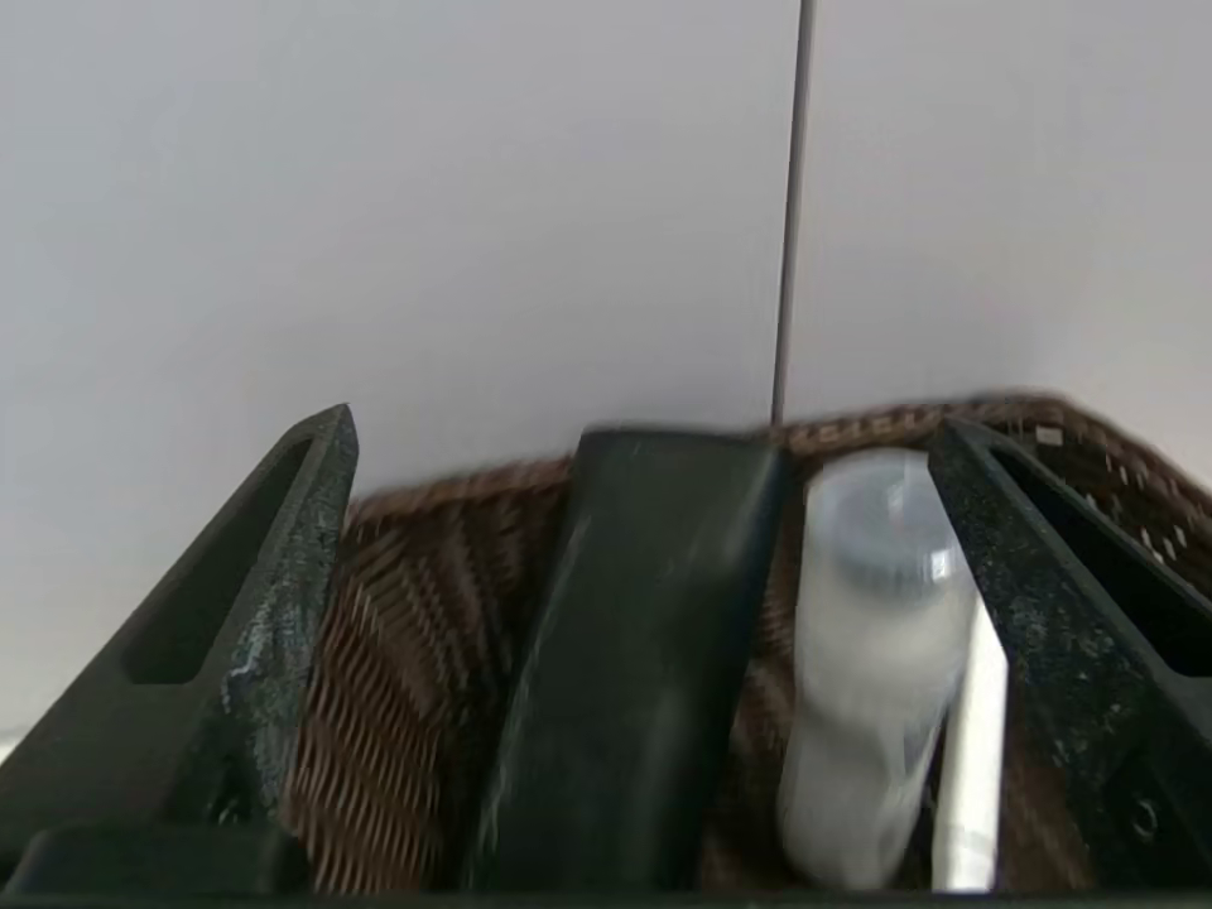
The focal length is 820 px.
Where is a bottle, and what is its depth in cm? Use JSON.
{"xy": [870, 657], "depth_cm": 19.2}
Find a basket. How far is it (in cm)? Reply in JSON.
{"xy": [393, 657], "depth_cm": 29.4}
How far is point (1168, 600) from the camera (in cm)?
8.6
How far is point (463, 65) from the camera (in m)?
0.22
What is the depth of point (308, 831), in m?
0.20
